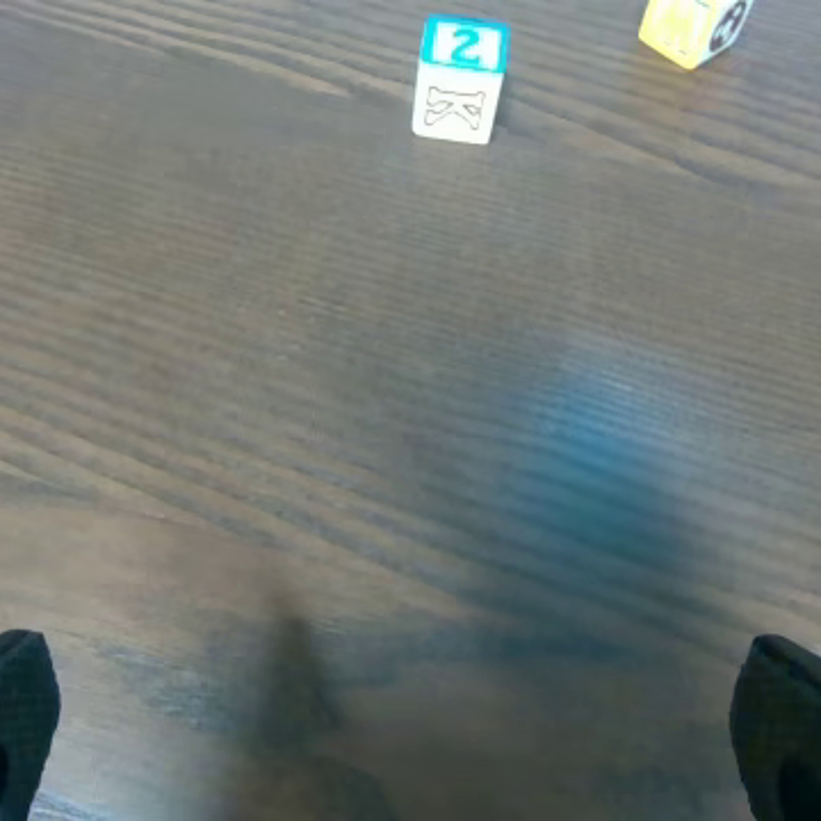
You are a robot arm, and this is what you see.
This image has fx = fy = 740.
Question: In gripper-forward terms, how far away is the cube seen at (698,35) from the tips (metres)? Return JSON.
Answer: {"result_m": 0.26}

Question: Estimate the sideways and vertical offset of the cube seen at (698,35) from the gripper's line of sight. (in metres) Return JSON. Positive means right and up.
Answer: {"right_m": 0.12, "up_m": 0.08}

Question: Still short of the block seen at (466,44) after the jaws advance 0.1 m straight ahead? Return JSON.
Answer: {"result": true}

